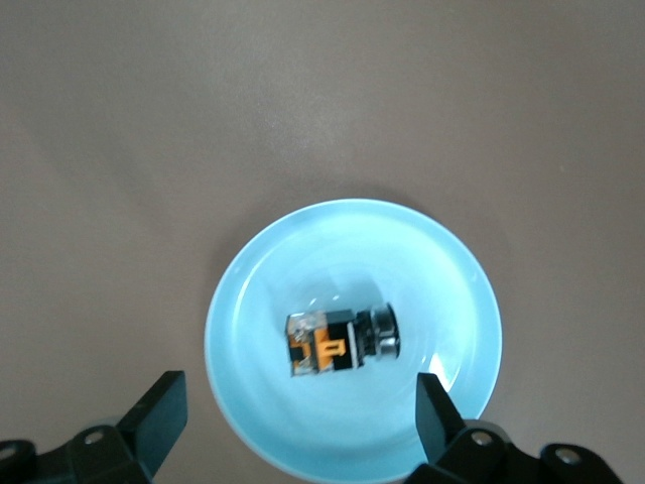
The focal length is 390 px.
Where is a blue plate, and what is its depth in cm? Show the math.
Location: (341, 254)
Edge pixels: (237, 432), (465, 246)
Size in the image = √((465 − 237)² + (432 − 246)²) = 294 px
Real size ≈ 18.9 cm
Distance = focal length × real size / size in the image = 390 × 18.9 / 294 = 25.1 cm
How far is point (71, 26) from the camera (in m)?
0.245
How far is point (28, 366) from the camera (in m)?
0.265
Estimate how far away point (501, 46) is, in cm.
25.0
